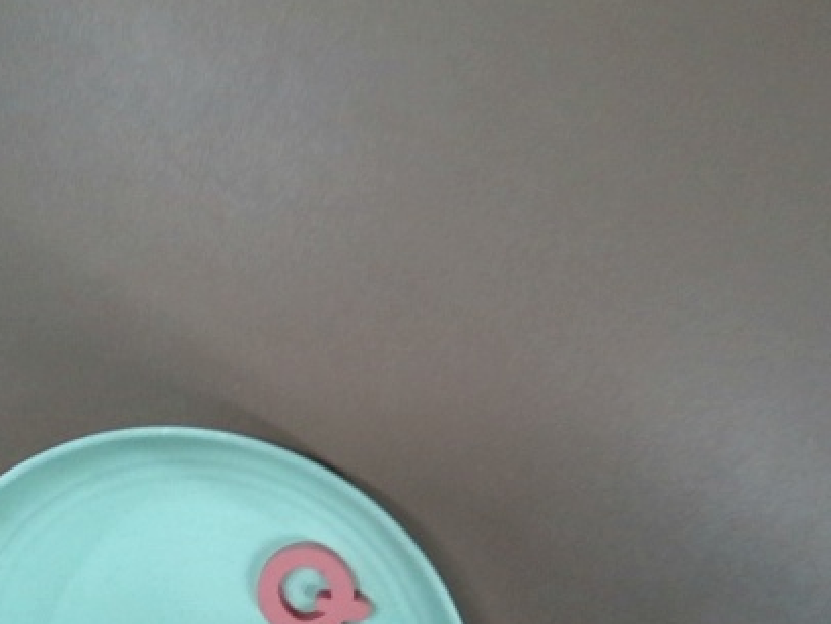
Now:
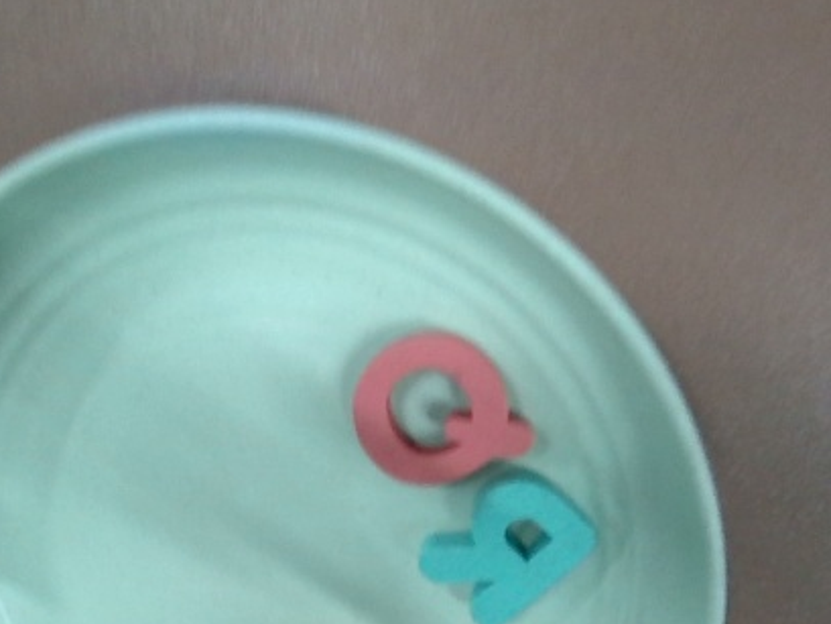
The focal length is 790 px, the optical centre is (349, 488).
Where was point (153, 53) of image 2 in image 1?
[131, 368]
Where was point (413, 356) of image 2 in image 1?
[295, 560]
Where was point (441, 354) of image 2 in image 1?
[312, 558]
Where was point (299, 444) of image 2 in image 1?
[220, 610]
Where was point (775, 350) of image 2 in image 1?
[512, 555]
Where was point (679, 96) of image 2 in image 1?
[449, 413]
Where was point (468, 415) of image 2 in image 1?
[329, 595]
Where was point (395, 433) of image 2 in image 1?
[283, 605]
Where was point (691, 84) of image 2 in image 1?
[455, 407]
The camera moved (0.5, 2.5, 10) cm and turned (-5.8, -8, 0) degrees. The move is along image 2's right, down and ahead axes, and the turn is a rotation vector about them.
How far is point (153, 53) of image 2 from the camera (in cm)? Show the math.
Match in image 1: (131, 368)
Lens distortion: small
With the camera's turn undone = (131, 368) rotated by (5.8, 8, 0) degrees = (243, 289)
Shift in y = 289 - 53 = 236 px
Pixels from centre = 289 - 488 = -199 px
Depth = (focal length * move down - pixels from centre * move ahead) / shift = (790 * 2.5 - (-199) * 10) / 236 = (1975 - (-1990)) / 236 = 3965 / 236 = 16.8 cm
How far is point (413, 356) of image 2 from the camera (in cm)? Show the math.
Match in image 1: (295, 560)
Lens distortion: small
With the camera's turn undone = (295, 560) rotated by (5.8, 8, 0) degrees = (406, 480)
Shift in y = 480 - 356 = 124 px
Pixels from centre = 480 - 488 = -8 px
Depth = (focal length * move down - pixels from centre * move ahead) / shift = (790 * 2.5 - (-8) * 10) / 124 = (1975 - (-80)) / 124 = 2055 / 124 = 16.6 cm
